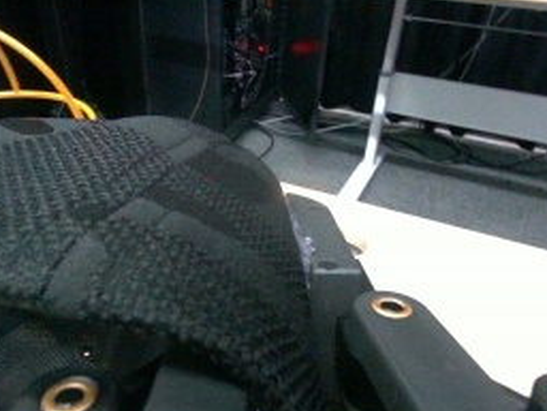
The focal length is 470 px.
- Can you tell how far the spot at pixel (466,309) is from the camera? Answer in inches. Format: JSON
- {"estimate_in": 17.2}
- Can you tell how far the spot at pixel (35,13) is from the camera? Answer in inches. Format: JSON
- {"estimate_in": 57.5}
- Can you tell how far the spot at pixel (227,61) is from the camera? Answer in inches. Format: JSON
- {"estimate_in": 76.3}
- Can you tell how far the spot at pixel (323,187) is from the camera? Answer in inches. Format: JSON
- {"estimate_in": 71.2}
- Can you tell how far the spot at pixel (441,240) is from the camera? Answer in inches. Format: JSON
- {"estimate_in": 20.6}
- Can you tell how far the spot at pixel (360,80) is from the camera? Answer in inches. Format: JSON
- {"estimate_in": 87.3}
